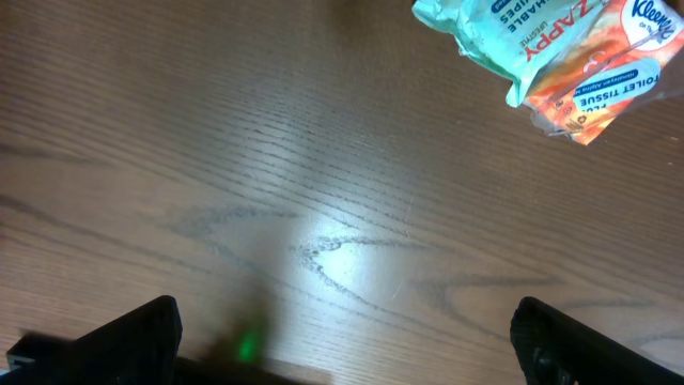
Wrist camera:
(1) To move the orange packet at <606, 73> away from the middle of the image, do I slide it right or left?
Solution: right
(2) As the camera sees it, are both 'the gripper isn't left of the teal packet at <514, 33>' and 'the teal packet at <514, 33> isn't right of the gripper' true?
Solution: no
